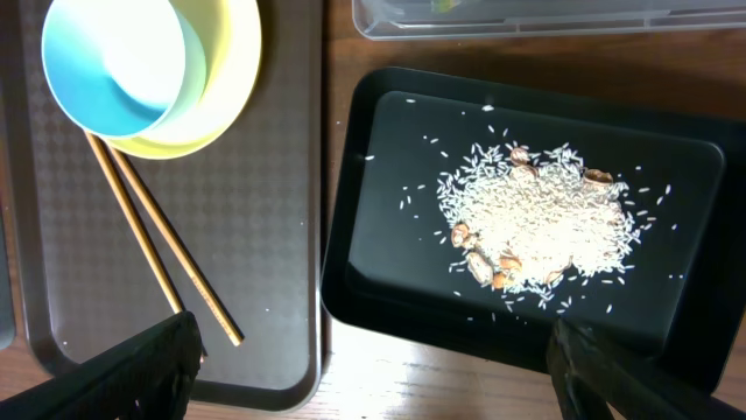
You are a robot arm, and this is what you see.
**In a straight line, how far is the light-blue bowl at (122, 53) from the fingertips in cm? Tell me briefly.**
35.1 centimetres from the fingertips.

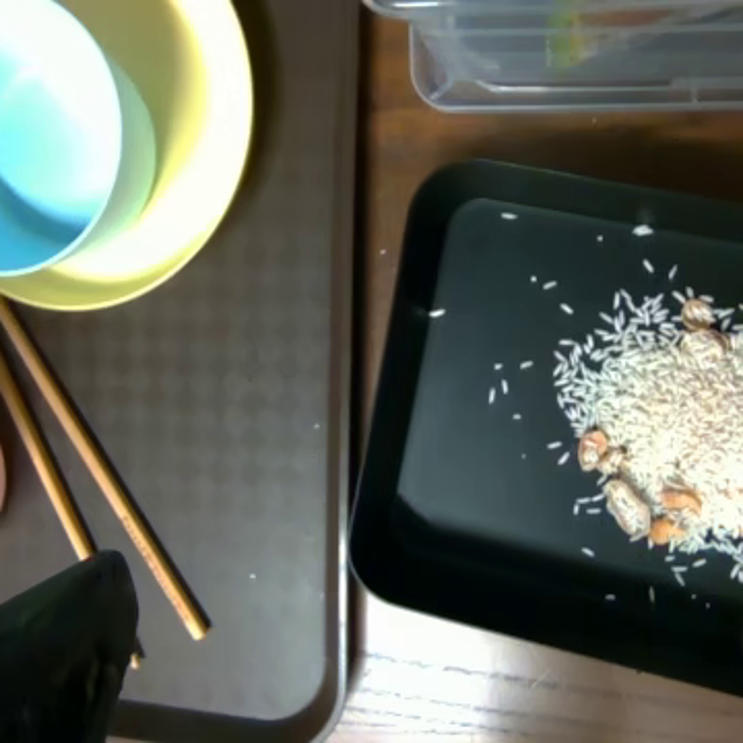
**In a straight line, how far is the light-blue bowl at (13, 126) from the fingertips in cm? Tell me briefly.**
34.6 centimetres from the fingertips.

